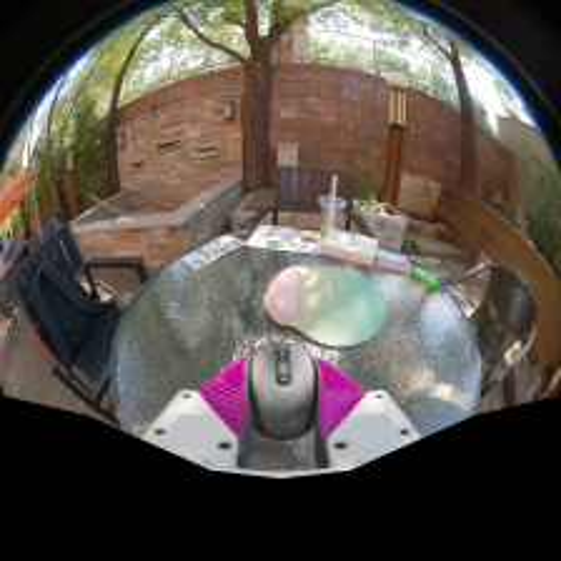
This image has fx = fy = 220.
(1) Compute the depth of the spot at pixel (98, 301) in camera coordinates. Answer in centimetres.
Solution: Roughly 72.2 cm from the viewpoint.
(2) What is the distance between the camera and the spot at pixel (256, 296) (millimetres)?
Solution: Maybe 444 mm.
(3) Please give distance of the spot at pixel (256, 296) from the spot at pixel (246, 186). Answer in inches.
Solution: About 118.0 in, straight-line.
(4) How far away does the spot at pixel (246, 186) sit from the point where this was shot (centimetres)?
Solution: About 304.1 cm from the camera.
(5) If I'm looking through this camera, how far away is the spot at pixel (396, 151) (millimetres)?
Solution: That's 1704 mm.
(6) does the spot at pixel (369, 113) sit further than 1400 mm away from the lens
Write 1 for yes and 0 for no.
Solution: 1
